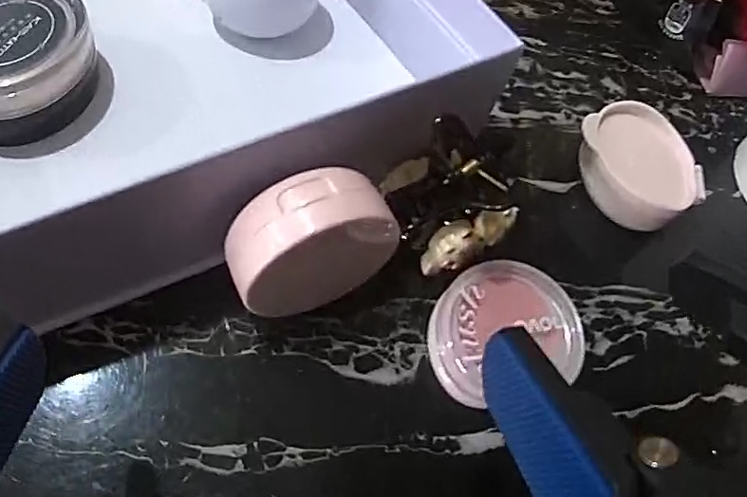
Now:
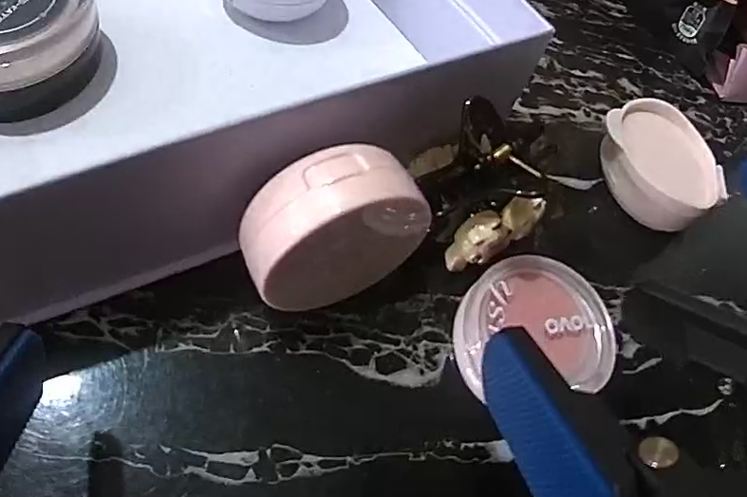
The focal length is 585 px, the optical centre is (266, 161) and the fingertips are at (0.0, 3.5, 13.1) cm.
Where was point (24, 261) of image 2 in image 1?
[33, 280]
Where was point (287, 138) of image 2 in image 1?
[274, 157]
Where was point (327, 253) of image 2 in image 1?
[305, 266]
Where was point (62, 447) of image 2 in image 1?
[72, 442]
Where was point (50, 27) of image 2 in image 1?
[50, 58]
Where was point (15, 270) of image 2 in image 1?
[27, 287]
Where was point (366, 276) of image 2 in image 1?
[345, 283]
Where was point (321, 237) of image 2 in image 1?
[297, 253]
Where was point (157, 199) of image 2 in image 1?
[154, 218]
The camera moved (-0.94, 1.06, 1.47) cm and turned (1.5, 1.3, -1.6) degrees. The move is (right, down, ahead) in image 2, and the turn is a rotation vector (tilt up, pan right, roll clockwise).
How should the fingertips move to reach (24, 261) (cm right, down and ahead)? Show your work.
Same point in image 1: (33, 280)
Lens distortion: too large to triangulate
Depth: about 13.3 cm
Right of the camera: about -5.9 cm
Down from the camera: about 2.4 cm
Offset = (right, down, depth) - fingertips = (-5.9, 2.4, 13.3) - (0.0, 3.5, 13.1) = (-5.9, -1.1, 0.2) cm
Would the fingertips close on that exact spot? no
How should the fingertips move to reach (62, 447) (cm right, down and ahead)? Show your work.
Same point in image 1: (72, 442)
Lens distortion: large, but it has little effect on this depth
Without the rotation = (72, 442) rotated by (-1.5, -1.3, 1.6) degrees = (46, 458)
Parallax in x = 46 - 62 = -16 px
Pixels from centre = 46 - 266 = -220 px
Depth = (focal length * move right - pixels from centre * move ahead) / parallax = (585 * (-0.94) - (-220) * 1.47) / (-16) = (-549.9 - (-323.4)) / (-16) = -226.5 / (-16) = 14.2 cm
Right of the camera: about -5.7 cm
Down from the camera: about 8.0 cm
Offset = (right, down, depth) - fingertips = (-5.7, 8.0, 14.2) - (0.0, 3.5, 13.1) = (-5.7, 4.5, 1.1) cm
Would the fingertips close on that exact spot? no
